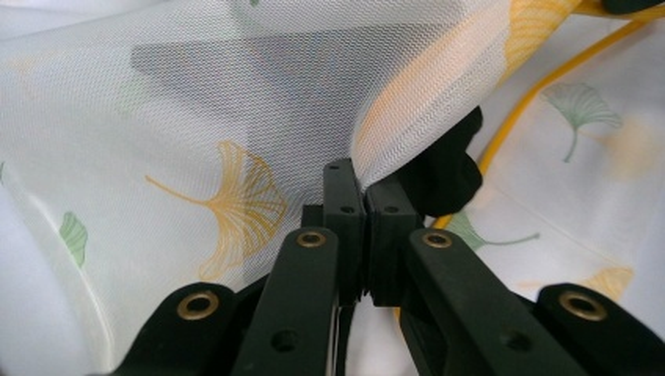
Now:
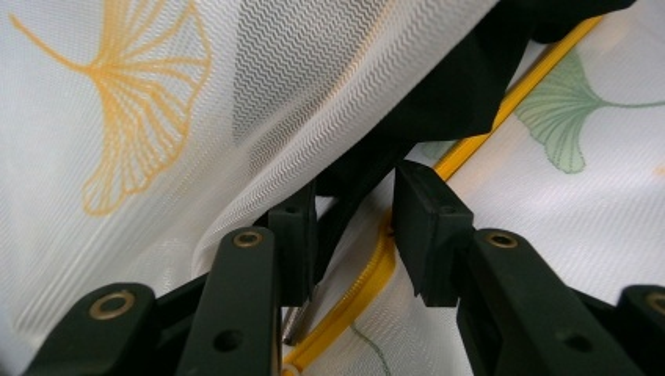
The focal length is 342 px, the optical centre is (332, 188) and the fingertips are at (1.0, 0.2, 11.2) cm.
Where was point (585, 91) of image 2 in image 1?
[472, 235]
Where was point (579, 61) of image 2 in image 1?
[465, 215]
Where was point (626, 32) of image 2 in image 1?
[491, 196]
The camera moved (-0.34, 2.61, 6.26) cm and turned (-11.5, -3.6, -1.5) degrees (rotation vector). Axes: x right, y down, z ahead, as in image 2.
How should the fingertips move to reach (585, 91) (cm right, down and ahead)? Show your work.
Match in image 1: (472, 235)
Lens distortion: small
Without the rotation = (472, 235) rotated by (11.5, 3.6, 1.5) degrees = (496, 170)
Shift in x = 496 − 585 = -89 px
Pixels from centre = 496 − 332 = 164 px
Depth = (focal length × move right − pixels from centre × move ahead) / shift = (342 × (-0.34) − 164 × 6.26) / (-89) = (-116.28 − 1026.64) / (-89) = -1142.92 / (-89) = 12.8 cm
Right of the camera ≈ 9.6 cm
Down from the camera ≈ -3.7 cm
Offset = (right, down, depth) − fingertips = (9.6, -3.7, 12.8) − (1.0, 0.2, 11.2) = (8.6, -3.9, 1.6) cm
Would closing now pinch that exact spot? no
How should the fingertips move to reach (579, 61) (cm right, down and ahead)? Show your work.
Match in image 1: (465, 215)
Lens distortion: small
Without the rotation = (465, 215) rotated by (11.5, 3.6, 1.5) degrees = (491, 150)
Shift in y = 150 − 61 = 89 px
Pixels from centre = 150 − 188 = -38 px
Depth = (focal length × move down − pixels from centre × move ahead) / shift = (342 × 2.61 − (-38) × 6.26) / 89 = (892.62 − (-237.88)) / 89 = 1130.5 / 89 = 12.7 cm
Right of the camera ≈ 9.3 cm
Down from the camera ≈ -4.8 cm
Offset = (right, down, depth) − fingertips = (9.3, -4.8, 12.7) − (1.0, 0.2, 11.2) = (8.3, -5.0, 1.5) cm
Would closing now pinch that exact spot? no
